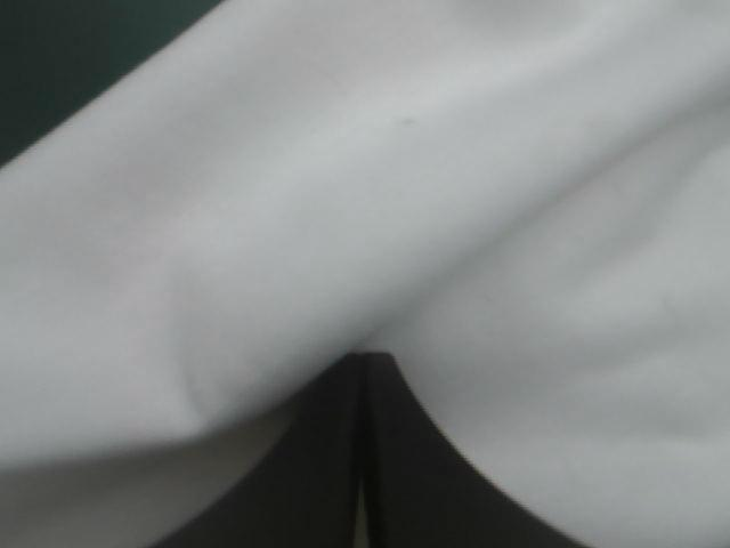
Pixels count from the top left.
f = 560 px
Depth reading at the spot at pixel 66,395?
about 4.1 in

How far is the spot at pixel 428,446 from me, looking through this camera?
about 3.2 in

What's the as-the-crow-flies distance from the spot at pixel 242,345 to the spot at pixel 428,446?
about 1.7 in

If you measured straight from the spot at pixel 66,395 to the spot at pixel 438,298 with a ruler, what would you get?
about 2.9 in

